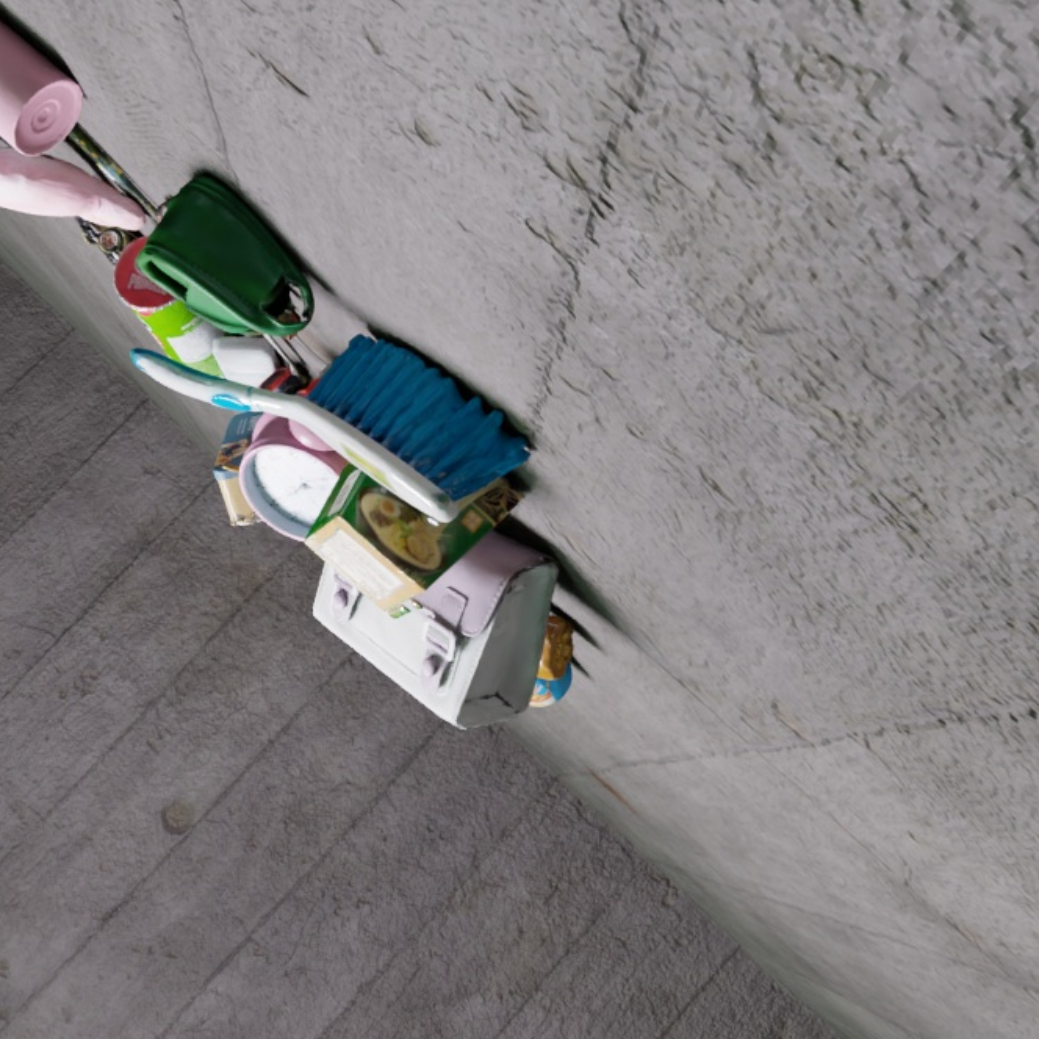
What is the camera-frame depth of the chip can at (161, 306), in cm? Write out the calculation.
Edges: (120, 252), (221, 375)
Real size parallel to the image plane ≈ 15.0 cm
Size in pixels = √((221 - 120)² + (375 - 252)²) = 159 px
Focal length ≈ 1440 px
Depth = focal length · real size / size in pixels = 1440 · 15.0 / 159 = 135.8 cm
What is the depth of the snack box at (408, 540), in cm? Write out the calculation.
Edges: (372, 600), (505, 479)
Real size parallel to the image plane ≈ 12.5 cm
Size in pixels = √((505 - 372)² + (600 - 479)²) = 180 px
Depth = focal length · real size / size in pixels = 1440 · 12.5 / 180 = 100.0 cm
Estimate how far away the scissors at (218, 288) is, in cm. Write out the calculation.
Edges: (145, 239), (309, 371)
Real size parallel to the image plane ≈ 17.4 cm
Size in pixels = √((309 - 145)² + (371 - 239)²) = 211 px
Depth = focal length · real size / size in pixels = 1440 · 17.4 / 211 = 118.7 cm
